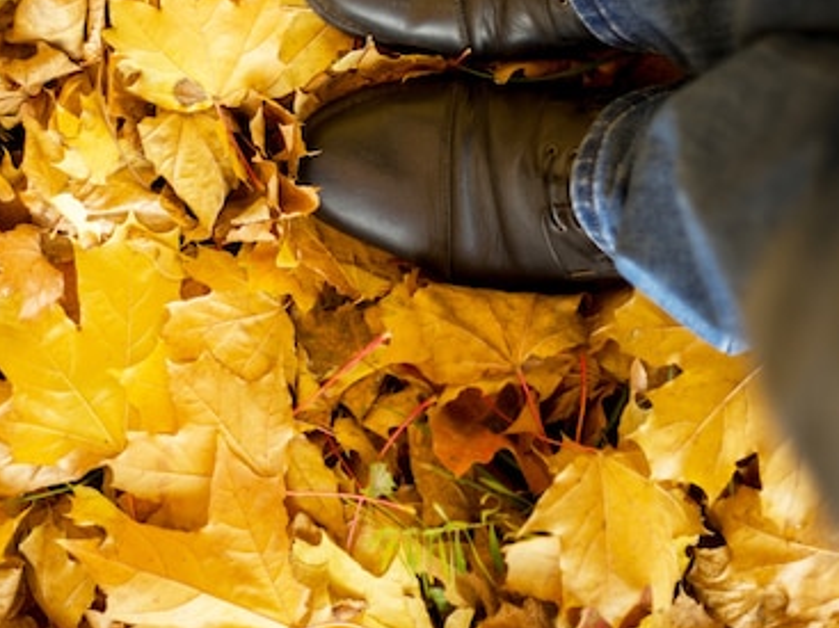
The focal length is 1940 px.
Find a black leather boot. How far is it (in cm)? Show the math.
Position in the image: (460, 179)
Endpoints: (307, 131), (609, 259)
Size in pixels = sqrt((609 - 307)^2 + (259 - 131)^2) = 328 px
True size ≈ 18.1 cm
Depth = focal length * true size / size in pixels = 1940 * 18.1 / 328 = 107.1 cm
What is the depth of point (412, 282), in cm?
108.9
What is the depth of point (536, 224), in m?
1.05
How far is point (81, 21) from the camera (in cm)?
105.0
